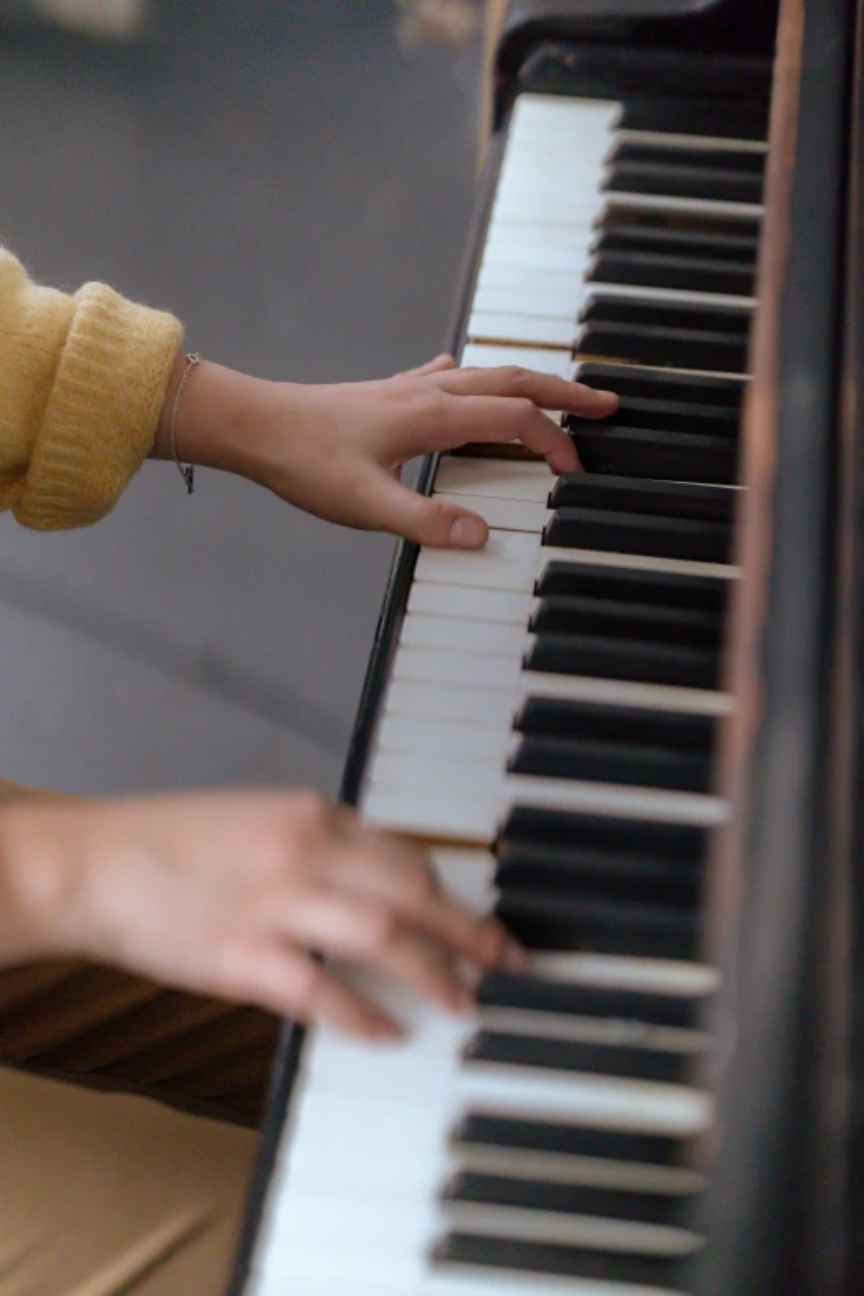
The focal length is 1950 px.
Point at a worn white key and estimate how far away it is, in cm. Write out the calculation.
Location: (495, 795)
Endpoints: (366, 792), (727, 811)
Span in the image = √((727 − 366)² + (811 − 792)²) = 361 px
Physical span ≈ 13.7 cm
Depth = focal length × physical span / span in the image = 1950 × 13.7 / 361 = 74.0 cm
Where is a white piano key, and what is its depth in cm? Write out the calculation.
Location: (502, 1084)
Endpoints: (310, 1058), (710, 1114)
Span in the image = √((710 − 310)² + (1114 − 1058)²) = 404 px
Physical span ≈ 14.0 cm
Depth = focal length × physical span / span in the image = 1950 × 14.0 / 404 = 67.6 cm
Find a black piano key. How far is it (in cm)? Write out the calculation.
Location: (555, 1260)
Endpoints: (436, 1247), (677, 1273)
Span in the image = √((677 − 436)² + (1273 − 1247)²) = 242 px
Physical span ≈ 8.1 cm
Depth = focal length × physical span / span in the image = 1950 × 8.1 / 242 = 65.3 cm
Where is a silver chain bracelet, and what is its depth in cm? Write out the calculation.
Location: (181, 384)
Endpoints: (187, 490), (192, 351)
Span in the image = √((192 − 187)² + (490 − 351)²) = 139 px
Physical span ≈ 7.0 cm
Depth = focal length × physical span / span in the image = 1950 × 7.0 / 139 = 98.2 cm
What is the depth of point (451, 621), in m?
0.804
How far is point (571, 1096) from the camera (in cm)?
67.4
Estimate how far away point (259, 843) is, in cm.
69.6
